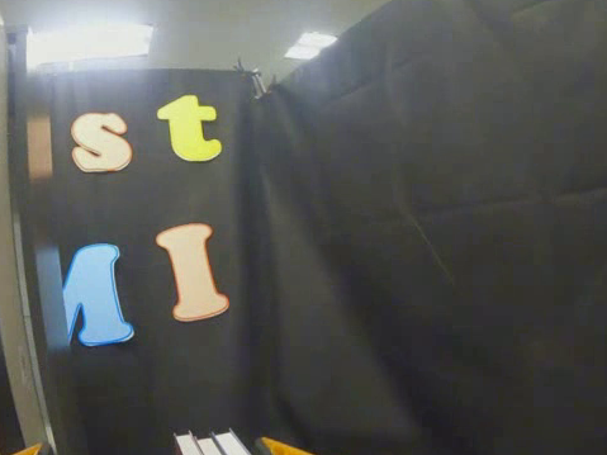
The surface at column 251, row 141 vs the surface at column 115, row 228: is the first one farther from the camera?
yes
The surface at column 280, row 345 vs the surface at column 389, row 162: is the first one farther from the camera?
yes
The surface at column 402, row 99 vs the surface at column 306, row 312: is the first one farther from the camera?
no
